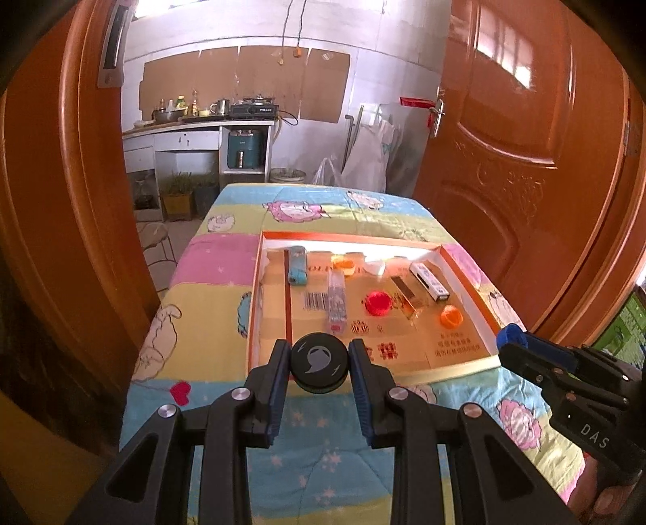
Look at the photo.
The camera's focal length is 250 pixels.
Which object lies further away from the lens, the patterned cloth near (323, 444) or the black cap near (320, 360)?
the patterned cloth

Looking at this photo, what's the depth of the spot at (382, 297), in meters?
0.291 meters

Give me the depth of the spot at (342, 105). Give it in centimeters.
166.0 centimeters

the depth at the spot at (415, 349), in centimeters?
25.6 centimeters

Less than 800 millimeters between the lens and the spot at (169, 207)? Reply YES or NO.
NO

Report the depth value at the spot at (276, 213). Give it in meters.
0.465 meters

